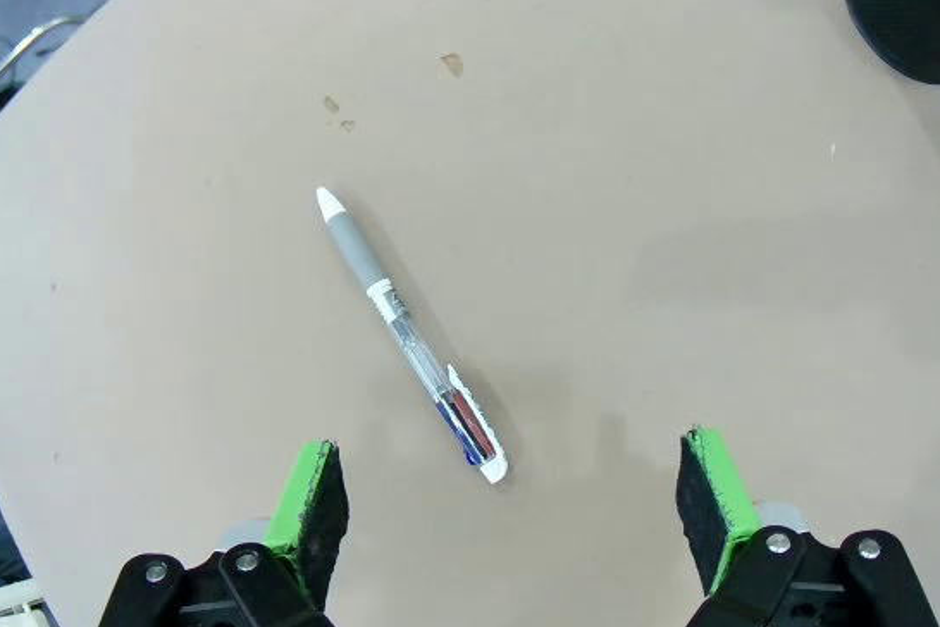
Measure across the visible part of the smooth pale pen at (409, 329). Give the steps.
Actual span ≈ 13.9 cm
Edge pixels: (323, 188), (500, 479)
Span in pixels = sqrt((500 - 323)^2 + (479 - 188)^2) = 341 px
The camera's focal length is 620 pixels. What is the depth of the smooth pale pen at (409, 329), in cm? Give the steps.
Depth = focal length * actual span / span in pixels = 620 * 13.9 / 341 = 25.3 cm
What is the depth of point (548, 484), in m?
0.237
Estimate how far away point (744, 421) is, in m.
0.228
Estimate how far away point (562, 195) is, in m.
0.249
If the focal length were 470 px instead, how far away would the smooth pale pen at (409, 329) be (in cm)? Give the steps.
Depth = focal length * actual span / span in pixels = 470 * 13.9 / 341 = 19.2 cm
